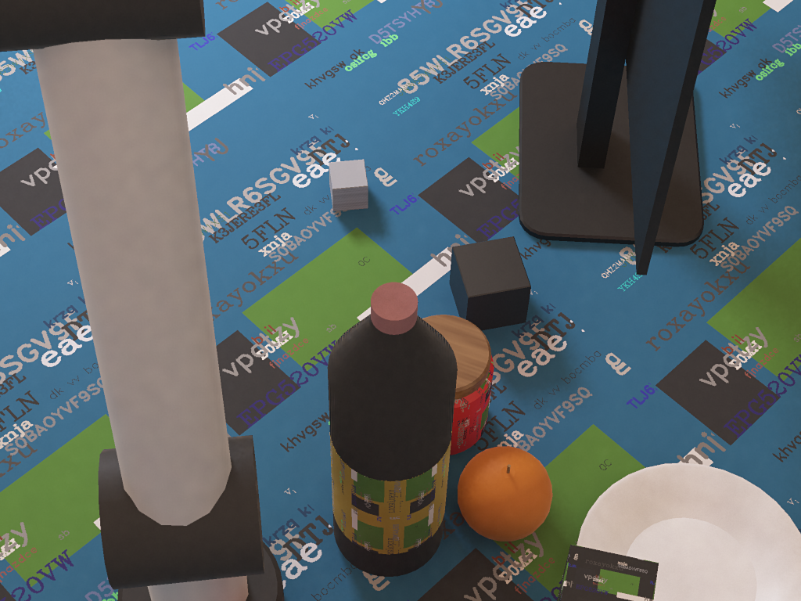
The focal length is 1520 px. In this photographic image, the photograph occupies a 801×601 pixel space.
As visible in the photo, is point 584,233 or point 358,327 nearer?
point 358,327

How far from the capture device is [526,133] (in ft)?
4.754

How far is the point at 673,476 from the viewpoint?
48.23 inches

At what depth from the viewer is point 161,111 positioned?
77.3 cm

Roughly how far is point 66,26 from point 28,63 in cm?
82.8

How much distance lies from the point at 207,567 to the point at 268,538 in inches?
7.85

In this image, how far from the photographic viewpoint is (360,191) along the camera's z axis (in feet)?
4.537

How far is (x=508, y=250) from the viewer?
131.0 cm

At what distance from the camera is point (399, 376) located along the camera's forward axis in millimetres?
985

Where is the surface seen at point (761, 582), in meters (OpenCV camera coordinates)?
(0.283, 0.221, 1.187)

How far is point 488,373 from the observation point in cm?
120.2

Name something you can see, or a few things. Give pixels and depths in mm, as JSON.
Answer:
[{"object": "cube", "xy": [348, 185], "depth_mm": 1378}, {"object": "monitor", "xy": [595, 159], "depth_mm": 1415}]

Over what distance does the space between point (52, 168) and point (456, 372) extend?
0.569m

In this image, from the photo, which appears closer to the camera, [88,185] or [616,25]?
[88,185]

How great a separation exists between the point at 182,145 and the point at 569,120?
0.718m

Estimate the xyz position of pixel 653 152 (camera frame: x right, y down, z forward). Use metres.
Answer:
(0.188, -0.110, 1.126)

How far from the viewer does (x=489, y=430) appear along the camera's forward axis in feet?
4.164

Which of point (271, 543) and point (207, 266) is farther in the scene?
point (207, 266)
